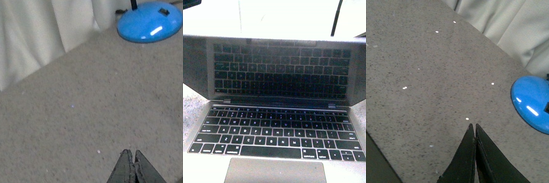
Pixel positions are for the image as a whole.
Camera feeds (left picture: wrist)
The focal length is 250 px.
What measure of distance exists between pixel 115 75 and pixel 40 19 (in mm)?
186

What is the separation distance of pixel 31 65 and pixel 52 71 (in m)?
0.050

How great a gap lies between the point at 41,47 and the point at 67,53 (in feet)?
0.194

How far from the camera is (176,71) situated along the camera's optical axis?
16.89 inches

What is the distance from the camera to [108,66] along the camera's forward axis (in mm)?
486

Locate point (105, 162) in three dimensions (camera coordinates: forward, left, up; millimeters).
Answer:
(331, -19, -99)

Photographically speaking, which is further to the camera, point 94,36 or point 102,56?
point 94,36

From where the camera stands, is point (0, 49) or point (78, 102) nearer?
point (78, 102)

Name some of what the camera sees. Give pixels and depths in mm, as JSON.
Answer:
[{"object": "speckled counter", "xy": [51, 140], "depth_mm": 385}]

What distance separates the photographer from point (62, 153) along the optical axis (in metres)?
0.360

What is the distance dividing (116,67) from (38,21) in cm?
17.8

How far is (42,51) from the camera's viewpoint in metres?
0.534

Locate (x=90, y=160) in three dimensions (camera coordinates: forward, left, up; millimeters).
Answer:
(340, 2, -97)

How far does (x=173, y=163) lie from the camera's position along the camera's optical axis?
0.997 feet

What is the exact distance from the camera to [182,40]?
1.608 feet

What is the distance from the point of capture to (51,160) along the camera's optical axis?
357mm

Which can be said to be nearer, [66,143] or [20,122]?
[66,143]

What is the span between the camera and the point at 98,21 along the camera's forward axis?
22.53 inches
